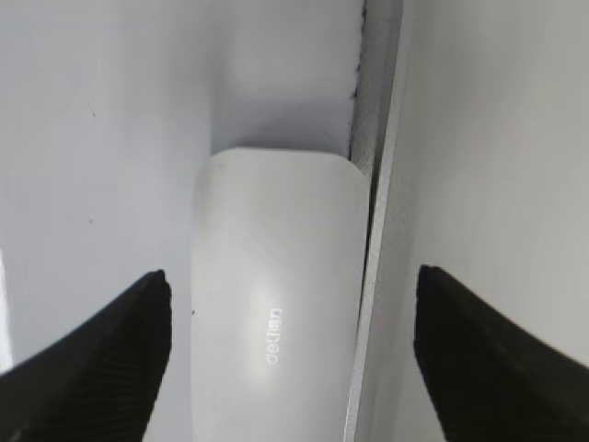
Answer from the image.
Can you estimate how far the surface at (286, 59) is from the surface at (525, 90) (inches)? 3.8
Estimate the real-world distance between the surface at (166, 339) and the surface at (40, 329). Report lengths in inches. 5.3
Tell which is farther away: the surface at (40, 329) or the surface at (409, 90). surface at (40, 329)
